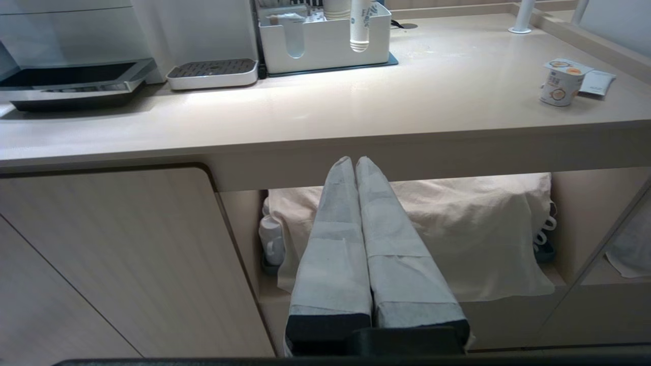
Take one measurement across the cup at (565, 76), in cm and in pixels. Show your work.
Physical span ≈ 7.7 cm
Edge pixels: (556, 106), (571, 60)
Span in pixels = √((571 − 556)² + (106 − 60)²) = 48 px
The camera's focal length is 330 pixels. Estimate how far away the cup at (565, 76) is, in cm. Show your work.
Distance from the camera = focal length × physical span / span in pixels = 330 × 7.7 / 48 = 52.9 cm
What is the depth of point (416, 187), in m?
0.871
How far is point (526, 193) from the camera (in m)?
0.813
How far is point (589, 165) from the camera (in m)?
0.583
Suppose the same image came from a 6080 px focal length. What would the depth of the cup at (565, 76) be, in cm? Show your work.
Distance from the camera = focal length × physical span / span in pixels = 6080 × 7.7 / 48 = 975.3 cm
